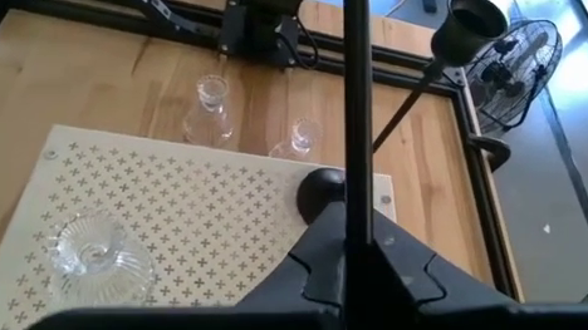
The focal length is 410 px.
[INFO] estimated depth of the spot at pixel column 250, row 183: 37.8 cm
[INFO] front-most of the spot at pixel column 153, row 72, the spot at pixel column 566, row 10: the spot at pixel column 153, row 72
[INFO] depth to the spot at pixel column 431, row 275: 6.6 cm
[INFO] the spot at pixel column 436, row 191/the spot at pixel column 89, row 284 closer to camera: the spot at pixel column 89, row 284
